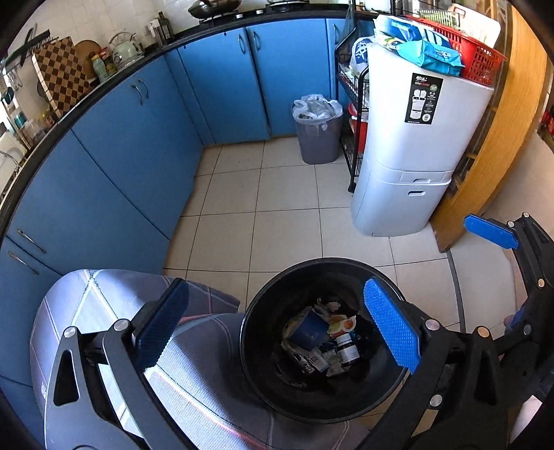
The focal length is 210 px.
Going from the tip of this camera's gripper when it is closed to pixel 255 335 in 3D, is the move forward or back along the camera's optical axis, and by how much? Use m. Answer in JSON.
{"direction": "forward", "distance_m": 0.151}

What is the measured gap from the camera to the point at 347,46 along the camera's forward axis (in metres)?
0.685

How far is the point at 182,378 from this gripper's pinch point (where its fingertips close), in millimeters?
151

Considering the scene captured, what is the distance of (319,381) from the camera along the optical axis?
14.46 inches

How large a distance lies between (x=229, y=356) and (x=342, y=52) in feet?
3.709

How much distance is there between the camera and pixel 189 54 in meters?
0.770

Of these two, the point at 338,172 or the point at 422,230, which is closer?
the point at 422,230

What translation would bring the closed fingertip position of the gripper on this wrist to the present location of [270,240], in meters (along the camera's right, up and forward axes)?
(-0.023, -0.040, 0.786)

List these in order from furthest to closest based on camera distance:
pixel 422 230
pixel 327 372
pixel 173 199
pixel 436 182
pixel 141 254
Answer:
pixel 173 199 → pixel 422 230 → pixel 141 254 → pixel 436 182 → pixel 327 372

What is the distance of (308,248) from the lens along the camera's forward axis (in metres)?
0.868

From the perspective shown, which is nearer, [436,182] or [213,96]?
[436,182]

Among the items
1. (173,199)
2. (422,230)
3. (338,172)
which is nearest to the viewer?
(422,230)

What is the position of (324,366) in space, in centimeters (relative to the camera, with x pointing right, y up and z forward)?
(10.0, -30.2, 36.6)

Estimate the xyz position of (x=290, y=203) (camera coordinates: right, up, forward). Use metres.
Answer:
(0.068, 0.093, 1.011)

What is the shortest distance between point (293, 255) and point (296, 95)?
32.83 inches

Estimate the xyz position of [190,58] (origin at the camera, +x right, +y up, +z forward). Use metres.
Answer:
(-0.442, 0.846, 0.791)

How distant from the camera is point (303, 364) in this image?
38.5 centimetres

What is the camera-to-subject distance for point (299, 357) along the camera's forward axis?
0.395 meters

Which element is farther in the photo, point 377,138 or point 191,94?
point 191,94

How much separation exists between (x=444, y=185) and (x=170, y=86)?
1306mm

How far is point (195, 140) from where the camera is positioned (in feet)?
3.893

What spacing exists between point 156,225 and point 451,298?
4.323 ft

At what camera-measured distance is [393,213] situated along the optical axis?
0.717 metres

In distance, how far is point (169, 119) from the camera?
2.938ft

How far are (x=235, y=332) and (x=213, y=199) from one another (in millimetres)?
898

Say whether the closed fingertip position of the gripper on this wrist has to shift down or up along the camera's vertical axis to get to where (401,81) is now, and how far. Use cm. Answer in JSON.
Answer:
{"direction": "up", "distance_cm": 33.6}

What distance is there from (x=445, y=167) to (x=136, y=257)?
3.740 ft
